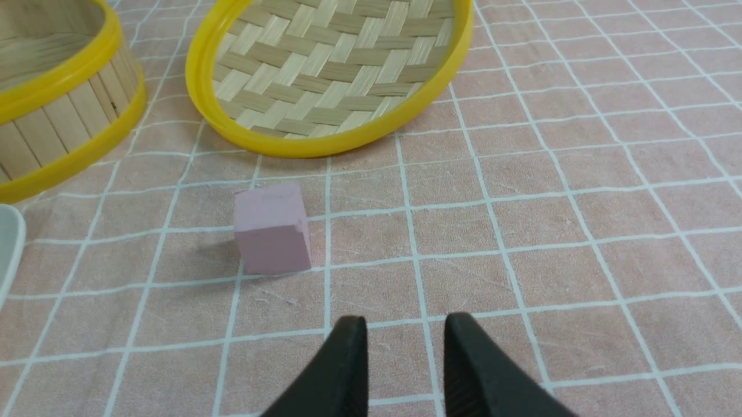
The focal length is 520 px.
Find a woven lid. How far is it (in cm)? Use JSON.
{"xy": [326, 59], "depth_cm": 41.8}
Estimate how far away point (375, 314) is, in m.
0.261
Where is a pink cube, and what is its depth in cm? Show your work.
Position in the image: (271, 227)
Edge pixels: (263, 187), (279, 273)
Size in pixels = √((279 - 263)² + (273 - 187)²) = 87 px
True size ≈ 4.7 cm
Depth = focal length × true size / size in pixels = 520 × 4.7 / 87 = 28.1 cm
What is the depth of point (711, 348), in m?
0.233
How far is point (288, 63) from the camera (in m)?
0.424
